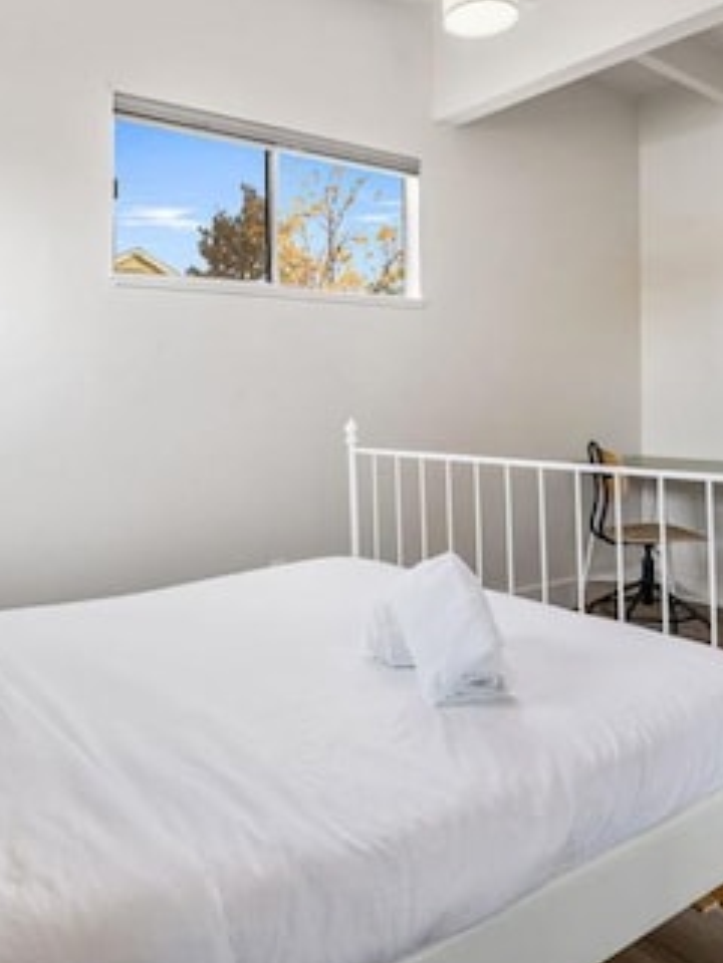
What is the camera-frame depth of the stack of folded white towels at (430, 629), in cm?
137.0
